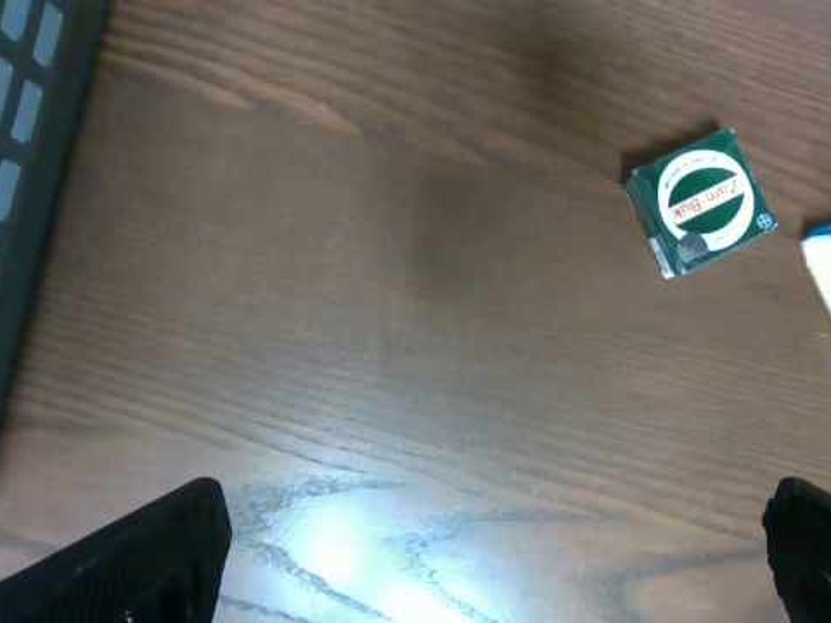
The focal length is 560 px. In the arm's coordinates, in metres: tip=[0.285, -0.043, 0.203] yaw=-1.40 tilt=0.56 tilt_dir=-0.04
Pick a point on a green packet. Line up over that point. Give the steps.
Green packet: at (693, 192)
Spot straight below the gripper: (438, 410)
Offset right in the picture ≈ 0.134 m
Offset up in the picture ≈ 0.119 m
Picture right, in the arm's axes = (cos(yaw), sin(yaw)) = (cos(-1.40), sin(-1.40)) = (0.170, -0.985)
Picture up, in the arm's axes = (-sin(yaw), cos(yaw)) = (0.985, 0.170)
Move = offset right × picture right + offset up × picture up = 0.134 × (0.170, -0.985) + 0.119 × (0.985, 0.170) = (0.140, -0.112) m
Target = tip + move = (0.285, -0.043) + (0.140, -0.112) = (0.425, -0.155) m
Length of the move = √(0.140² + (-0.112)²) = 0.179 m
Lined up to begin with (within 0.02 m)? 0.179 ≥ 0.02, so no
